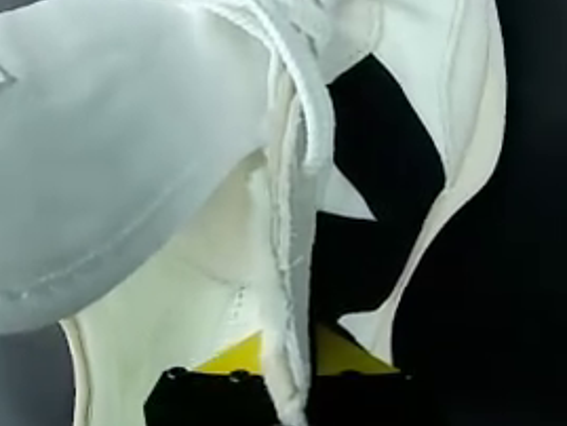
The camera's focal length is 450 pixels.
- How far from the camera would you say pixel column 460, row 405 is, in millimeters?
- Approx. 160mm
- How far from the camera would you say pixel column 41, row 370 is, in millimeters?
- Approx. 302mm
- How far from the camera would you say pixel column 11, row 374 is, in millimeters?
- Approx. 333mm
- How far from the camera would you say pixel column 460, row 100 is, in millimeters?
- Approx. 120mm
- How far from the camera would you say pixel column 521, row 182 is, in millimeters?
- Approx. 145mm
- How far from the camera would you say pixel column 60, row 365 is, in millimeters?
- Approx. 286mm
